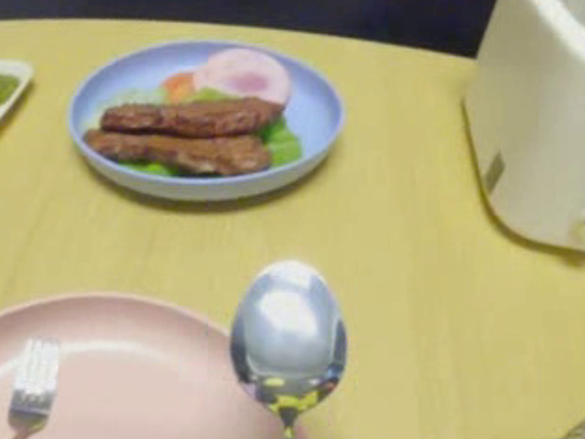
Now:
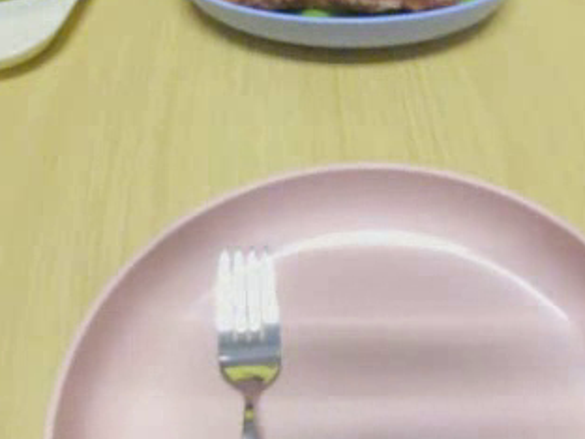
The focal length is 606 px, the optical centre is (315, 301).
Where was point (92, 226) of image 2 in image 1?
out of view
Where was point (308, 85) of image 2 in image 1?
[136, 225]
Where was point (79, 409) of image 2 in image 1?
out of view
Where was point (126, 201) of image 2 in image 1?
out of view
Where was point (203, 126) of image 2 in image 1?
[51, 247]
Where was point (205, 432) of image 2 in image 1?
out of view
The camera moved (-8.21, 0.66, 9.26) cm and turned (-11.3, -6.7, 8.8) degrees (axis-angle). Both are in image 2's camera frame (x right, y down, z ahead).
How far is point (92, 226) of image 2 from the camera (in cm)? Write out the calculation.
Match in image 1: out of view, so can't triangulate
Depth by eye ≈ 24.3 cm
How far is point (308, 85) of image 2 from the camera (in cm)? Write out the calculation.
Match in image 1: (136, 225)
Lens distortion: too large to triangulate
Depth by eye ≈ 28.3 cm
